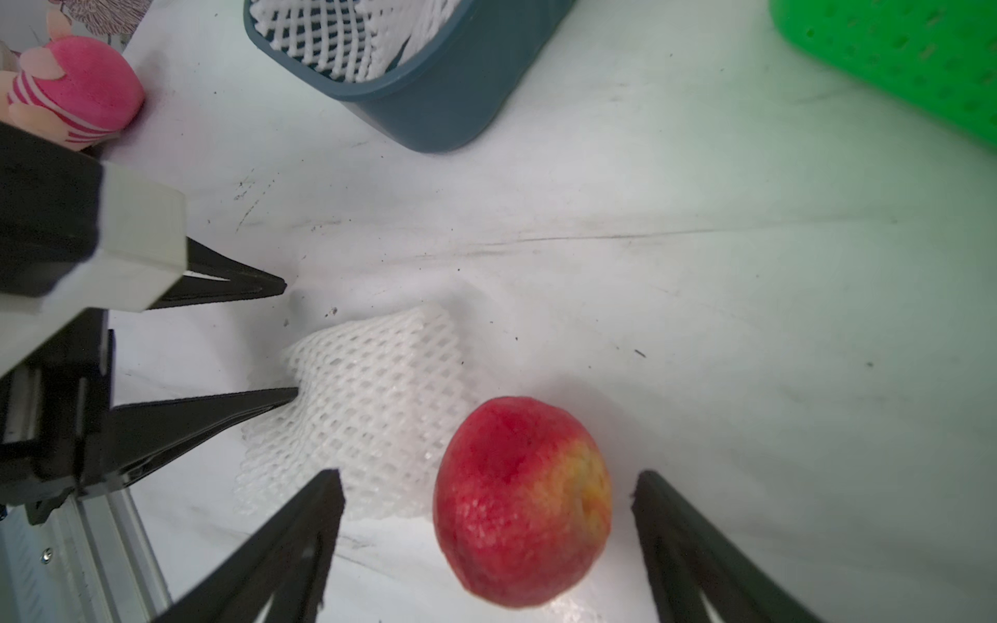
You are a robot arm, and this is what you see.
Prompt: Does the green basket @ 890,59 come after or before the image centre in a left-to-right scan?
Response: after

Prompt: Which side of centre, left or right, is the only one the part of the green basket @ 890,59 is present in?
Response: right

